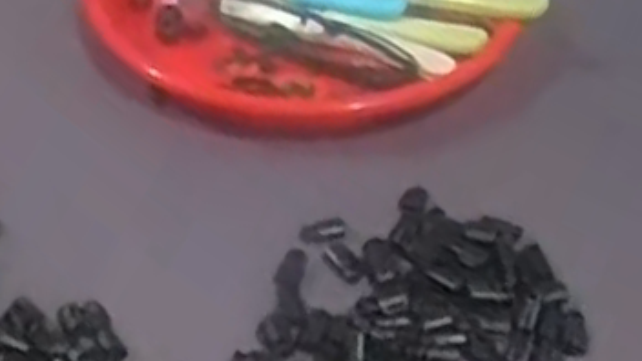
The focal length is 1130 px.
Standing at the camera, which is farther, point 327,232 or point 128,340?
point 327,232

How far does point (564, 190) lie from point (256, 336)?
304 millimetres

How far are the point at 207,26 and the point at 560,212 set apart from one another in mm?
261

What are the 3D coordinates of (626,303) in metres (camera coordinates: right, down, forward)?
(0.206, 0.083, 0.764)

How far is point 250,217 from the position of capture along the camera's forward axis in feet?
1.809

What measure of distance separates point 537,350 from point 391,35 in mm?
238

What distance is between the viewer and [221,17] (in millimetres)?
678

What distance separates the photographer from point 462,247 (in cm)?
53.0

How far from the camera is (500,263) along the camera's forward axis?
0.525 m

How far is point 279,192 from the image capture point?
56.4cm

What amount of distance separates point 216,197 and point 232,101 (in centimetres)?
6.3

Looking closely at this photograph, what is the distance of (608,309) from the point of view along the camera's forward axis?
76.6 centimetres

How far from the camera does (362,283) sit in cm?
52.2

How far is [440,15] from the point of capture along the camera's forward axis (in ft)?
2.223

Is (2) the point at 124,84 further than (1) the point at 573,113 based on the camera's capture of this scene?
No

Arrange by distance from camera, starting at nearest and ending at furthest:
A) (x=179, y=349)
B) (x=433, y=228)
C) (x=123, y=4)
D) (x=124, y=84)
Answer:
(x=179, y=349), (x=433, y=228), (x=124, y=84), (x=123, y=4)

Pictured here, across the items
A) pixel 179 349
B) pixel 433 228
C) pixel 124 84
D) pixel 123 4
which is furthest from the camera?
pixel 123 4

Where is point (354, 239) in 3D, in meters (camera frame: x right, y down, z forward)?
(0.016, 0.029, 0.546)

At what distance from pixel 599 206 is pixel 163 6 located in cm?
31.1

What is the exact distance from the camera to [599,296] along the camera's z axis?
769 millimetres

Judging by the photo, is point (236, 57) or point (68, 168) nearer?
point (68, 168)

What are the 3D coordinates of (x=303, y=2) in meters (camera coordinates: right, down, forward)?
(-0.011, -0.108, 0.683)

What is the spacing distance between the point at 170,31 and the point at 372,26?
0.122 meters
